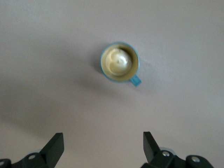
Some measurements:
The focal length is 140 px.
[request] left/right + up/down from the tool axis to the cup near (120,62)
A rough figure will do.
[reply] 30 millimeters to the right / 93 millimeters up.
[request] I need the approach-axis distance from the fingertips to the cup near (120,62). A rough figure will do.
[reply] About 186 millimeters.
